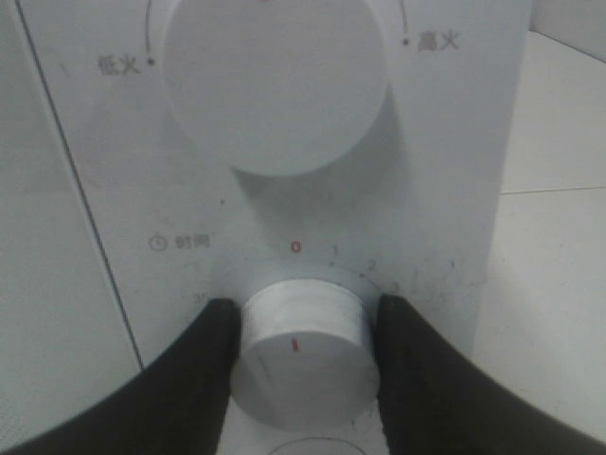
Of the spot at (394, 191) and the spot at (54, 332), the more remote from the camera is the spot at (54, 332).
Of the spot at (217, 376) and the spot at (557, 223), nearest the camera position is the spot at (217, 376).
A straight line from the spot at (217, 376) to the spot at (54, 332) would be 0.06 meters long.
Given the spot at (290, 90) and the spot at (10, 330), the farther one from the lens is the spot at (10, 330).
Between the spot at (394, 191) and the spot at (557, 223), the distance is 0.31 meters.
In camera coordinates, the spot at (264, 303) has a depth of 0.11 meters.
